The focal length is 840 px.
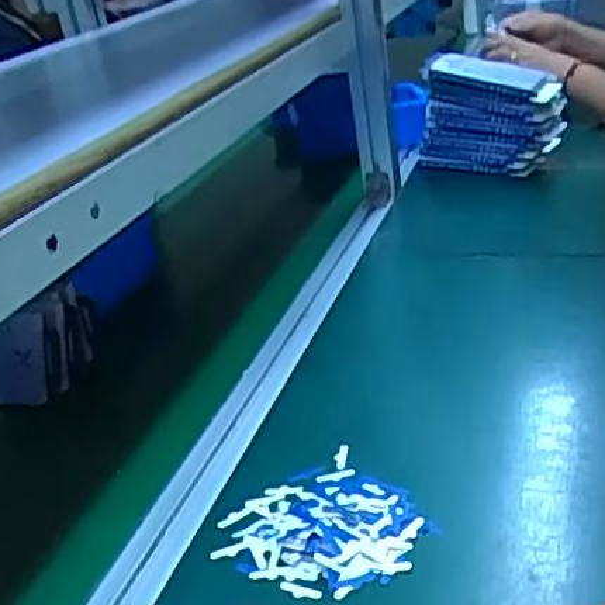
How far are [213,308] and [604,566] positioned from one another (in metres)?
0.737

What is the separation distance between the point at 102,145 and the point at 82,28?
615mm

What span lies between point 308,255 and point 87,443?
36.9cm

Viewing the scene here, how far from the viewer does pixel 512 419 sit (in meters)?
0.590

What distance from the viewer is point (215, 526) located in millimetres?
532

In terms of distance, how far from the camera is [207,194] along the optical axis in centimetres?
141.6

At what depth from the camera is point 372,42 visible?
3.399 feet

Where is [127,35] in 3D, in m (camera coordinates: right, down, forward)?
(-0.210, -0.322, 1.075)

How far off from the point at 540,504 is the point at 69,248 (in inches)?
12.57

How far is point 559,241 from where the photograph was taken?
0.837 meters

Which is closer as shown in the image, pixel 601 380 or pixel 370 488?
pixel 370 488

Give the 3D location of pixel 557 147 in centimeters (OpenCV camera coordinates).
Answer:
(36.0, -21.8, 116.9)

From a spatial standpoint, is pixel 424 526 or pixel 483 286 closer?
pixel 424 526

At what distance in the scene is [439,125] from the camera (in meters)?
1.078

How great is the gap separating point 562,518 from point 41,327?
439 millimetres

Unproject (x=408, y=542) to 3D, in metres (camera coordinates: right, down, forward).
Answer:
(0.064, 0.144, 0.490)

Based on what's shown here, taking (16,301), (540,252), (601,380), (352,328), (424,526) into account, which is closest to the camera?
(16,301)

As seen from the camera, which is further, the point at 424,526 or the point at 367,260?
the point at 367,260

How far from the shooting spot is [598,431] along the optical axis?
1.838ft

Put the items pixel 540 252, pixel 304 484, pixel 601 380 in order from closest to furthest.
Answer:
pixel 304 484 < pixel 601 380 < pixel 540 252

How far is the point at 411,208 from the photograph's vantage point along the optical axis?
995 millimetres

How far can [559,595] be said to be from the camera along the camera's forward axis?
0.440 m

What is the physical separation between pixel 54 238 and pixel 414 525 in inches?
10.46
